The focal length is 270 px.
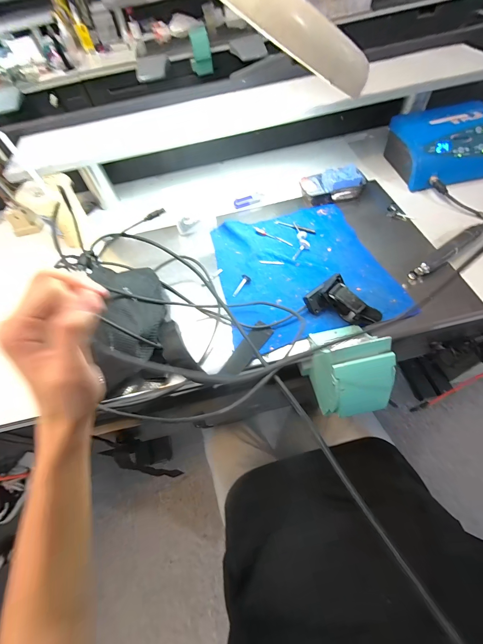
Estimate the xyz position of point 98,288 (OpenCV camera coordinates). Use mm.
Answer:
(-127, -30, 240)

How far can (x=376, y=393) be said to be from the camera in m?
0.336

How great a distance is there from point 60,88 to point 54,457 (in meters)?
1.773

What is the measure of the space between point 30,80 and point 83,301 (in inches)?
69.43

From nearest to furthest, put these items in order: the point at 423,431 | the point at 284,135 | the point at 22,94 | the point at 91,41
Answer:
the point at 284,135
the point at 423,431
the point at 22,94
the point at 91,41

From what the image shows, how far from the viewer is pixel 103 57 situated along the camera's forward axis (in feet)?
4.454

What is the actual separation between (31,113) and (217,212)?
4.466 ft

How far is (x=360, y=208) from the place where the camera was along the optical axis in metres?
0.584

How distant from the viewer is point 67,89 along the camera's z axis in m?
1.298

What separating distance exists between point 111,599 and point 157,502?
0.874 ft

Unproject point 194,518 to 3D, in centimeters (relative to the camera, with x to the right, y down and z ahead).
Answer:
(-17.0, 71.6, 98.2)

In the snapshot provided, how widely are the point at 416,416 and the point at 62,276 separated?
1300mm

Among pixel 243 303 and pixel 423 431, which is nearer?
pixel 243 303

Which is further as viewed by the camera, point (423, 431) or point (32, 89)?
point (32, 89)

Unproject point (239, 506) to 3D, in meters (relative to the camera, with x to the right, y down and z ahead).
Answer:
(-0.004, 0.326, 0.477)

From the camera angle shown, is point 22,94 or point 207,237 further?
point 22,94

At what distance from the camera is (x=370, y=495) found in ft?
1.574

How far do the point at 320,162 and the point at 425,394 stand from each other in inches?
39.67

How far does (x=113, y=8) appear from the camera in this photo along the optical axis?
139.5 centimetres

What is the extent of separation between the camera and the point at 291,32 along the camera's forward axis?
0.706 ft

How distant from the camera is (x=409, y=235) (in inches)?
19.69

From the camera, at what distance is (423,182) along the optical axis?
1.797 feet

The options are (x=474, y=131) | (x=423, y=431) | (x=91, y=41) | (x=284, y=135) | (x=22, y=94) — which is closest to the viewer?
(x=474, y=131)
